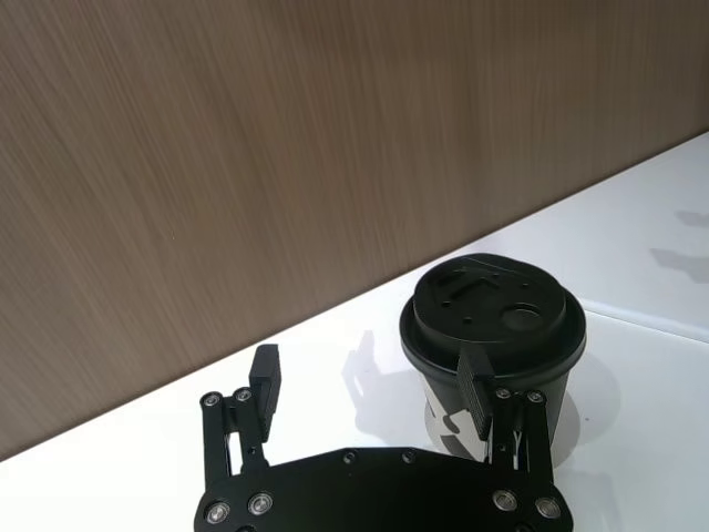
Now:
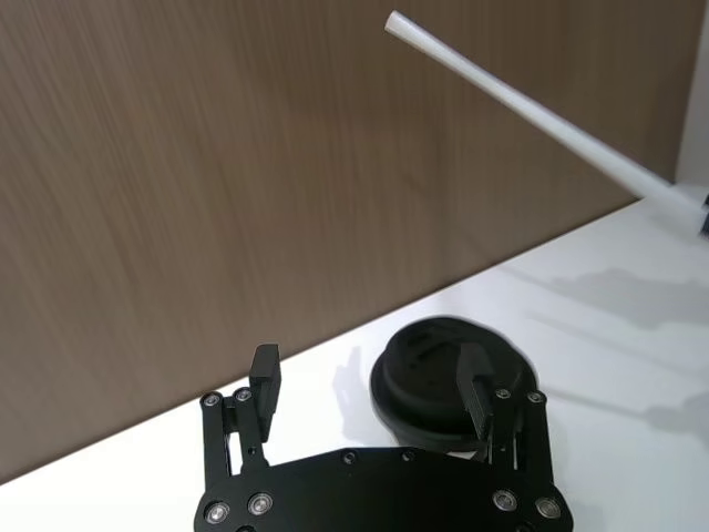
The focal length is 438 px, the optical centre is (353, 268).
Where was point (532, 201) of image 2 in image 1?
[573, 141]
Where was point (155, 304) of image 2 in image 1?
[180, 260]
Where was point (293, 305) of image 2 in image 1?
[320, 259]
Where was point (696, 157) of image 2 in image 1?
out of view
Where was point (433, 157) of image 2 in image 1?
[465, 95]
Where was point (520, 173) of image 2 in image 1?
[560, 110]
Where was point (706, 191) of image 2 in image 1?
out of view
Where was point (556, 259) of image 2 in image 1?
[602, 203]
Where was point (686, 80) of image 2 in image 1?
out of view
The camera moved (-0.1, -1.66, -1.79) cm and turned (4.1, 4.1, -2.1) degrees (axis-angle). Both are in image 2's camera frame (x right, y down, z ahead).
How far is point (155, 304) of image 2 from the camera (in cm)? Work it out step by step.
Same point in image 1: (180, 260)
Lens distortion: small
With the camera's turn undone = (180, 260) rotated by (-4.1, -4.1, 2.1) degrees = (142, 284)
Disparity in y = 284 - 304 = -20 px
Pixels from centre = 284 - 268 = 16 px
Depth = (focal length × move down - pixels from centre × move ahead) / disparity = (438 × (-1.66) - 16 × (-1.79)) / (-20) = (-727.08 - (-28.64)) / (-20) = -698.44 / (-20) = 34.9 cm
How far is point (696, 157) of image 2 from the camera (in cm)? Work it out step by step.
Same point in image 1: out of view, so can't triangulate
Depth by eye ≈ 63.1 cm
